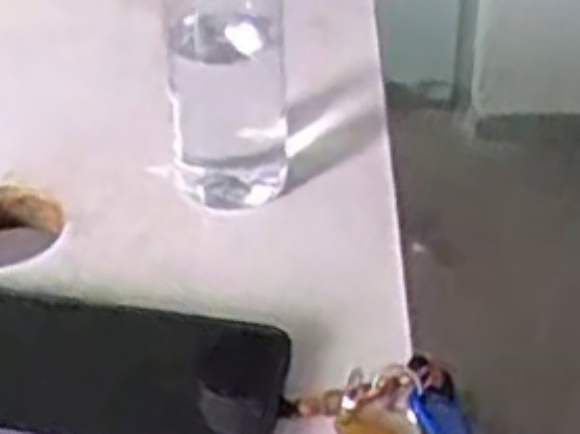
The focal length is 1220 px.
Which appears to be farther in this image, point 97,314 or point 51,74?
point 51,74

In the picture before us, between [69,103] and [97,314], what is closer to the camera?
[97,314]

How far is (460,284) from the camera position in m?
1.638

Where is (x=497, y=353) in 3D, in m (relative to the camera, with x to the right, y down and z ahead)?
(0.283, 0.186, 1.698)

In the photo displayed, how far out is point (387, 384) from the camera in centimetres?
49.3

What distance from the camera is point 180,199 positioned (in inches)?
23.46

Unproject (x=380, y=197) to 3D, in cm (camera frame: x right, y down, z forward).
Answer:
(4.4, -1.0, 60.1)

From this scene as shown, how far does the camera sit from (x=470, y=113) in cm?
181.3

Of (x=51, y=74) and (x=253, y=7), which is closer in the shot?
(x=253, y=7)

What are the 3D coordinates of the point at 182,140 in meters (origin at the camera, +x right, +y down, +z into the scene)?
(-0.052, -0.037, 0.588)

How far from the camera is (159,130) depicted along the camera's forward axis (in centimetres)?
64.3

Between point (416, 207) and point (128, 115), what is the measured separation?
94.0 centimetres

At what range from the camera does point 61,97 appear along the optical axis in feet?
2.185

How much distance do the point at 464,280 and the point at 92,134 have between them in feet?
3.415

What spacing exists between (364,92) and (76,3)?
19.1cm

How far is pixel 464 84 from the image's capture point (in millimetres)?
1778

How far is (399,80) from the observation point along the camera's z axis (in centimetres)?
174.8

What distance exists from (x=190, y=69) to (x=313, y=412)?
16.6 cm

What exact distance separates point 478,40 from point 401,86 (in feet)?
0.421

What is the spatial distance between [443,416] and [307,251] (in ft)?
0.427

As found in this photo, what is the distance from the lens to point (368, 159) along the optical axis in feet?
1.987
